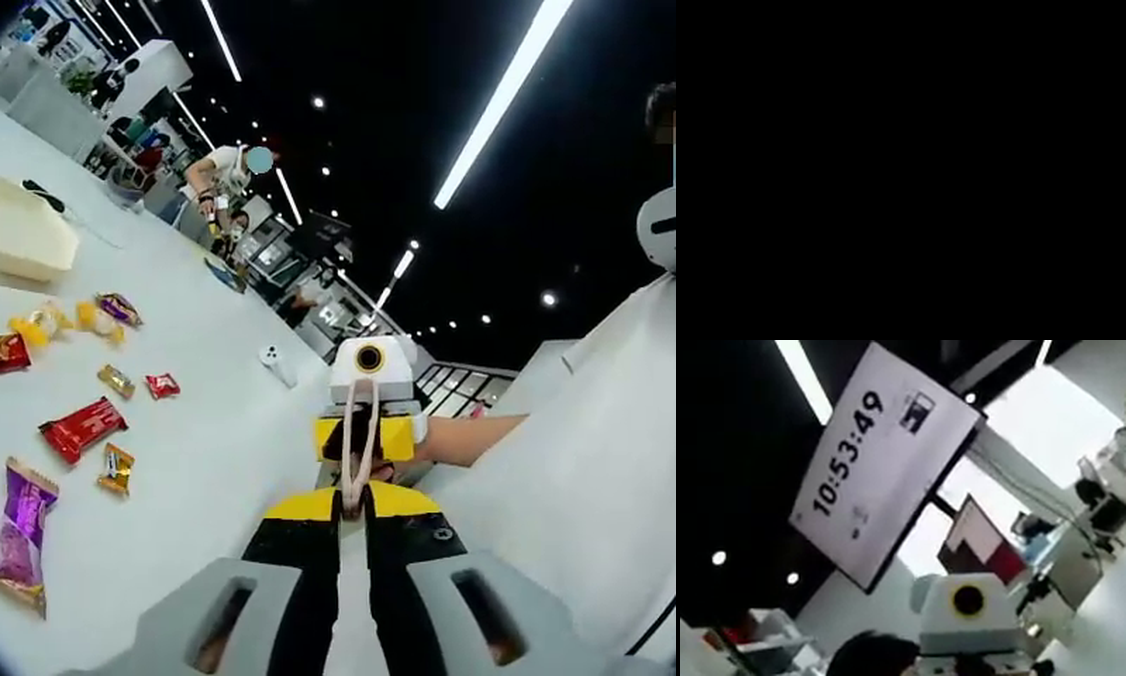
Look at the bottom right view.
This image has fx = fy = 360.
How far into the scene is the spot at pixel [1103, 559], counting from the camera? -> Looking through the camera, the spot at pixel [1103, 559] is about 216.7 centimetres away.
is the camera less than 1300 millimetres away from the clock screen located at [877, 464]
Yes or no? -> Yes
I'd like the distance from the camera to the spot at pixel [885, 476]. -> Looking through the camera, the spot at pixel [885, 476] is about 89.9 centimetres away.
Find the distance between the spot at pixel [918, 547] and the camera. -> The spot at pixel [918, 547] sits 472.0 centimetres from the camera.
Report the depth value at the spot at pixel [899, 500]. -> The spot at pixel [899, 500] appears at a camera distance of 89.8 centimetres.
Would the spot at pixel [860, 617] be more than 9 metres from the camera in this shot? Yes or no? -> No
